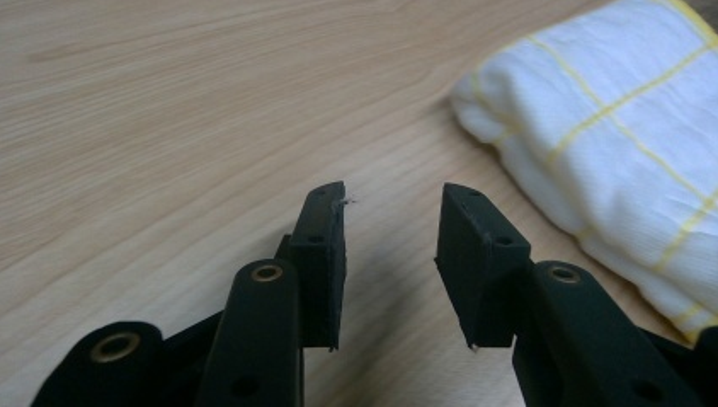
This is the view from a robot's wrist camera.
Is the surface at <531, 303> farther from the camera than the surface at <569, 200>, or is it the other way around? -> surface at <569, 200>
Estimate the camera's range to the cloth at <611, 126>. (Unit: inches) -> 5.3
distance camera the surface at <538, 77>
(Unit: inches) -> 5.3
Of the two, the surface at <227, 166> and the surface at <475, 372>, which one is farther back? -> surface at <227, 166>
2 inches — is the surface at <62, 309> closer than that to the camera? (yes/no) -> no
